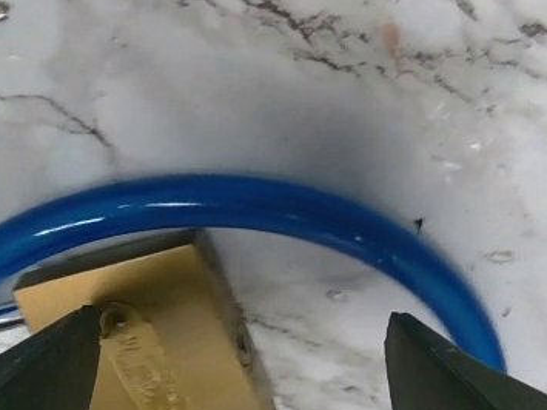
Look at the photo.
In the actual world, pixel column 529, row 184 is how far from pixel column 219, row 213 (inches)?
3.0
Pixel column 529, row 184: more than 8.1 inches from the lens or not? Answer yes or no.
No
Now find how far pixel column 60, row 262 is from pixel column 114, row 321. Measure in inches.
0.9
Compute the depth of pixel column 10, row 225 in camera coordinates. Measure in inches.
6.0
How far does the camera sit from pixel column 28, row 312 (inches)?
6.0
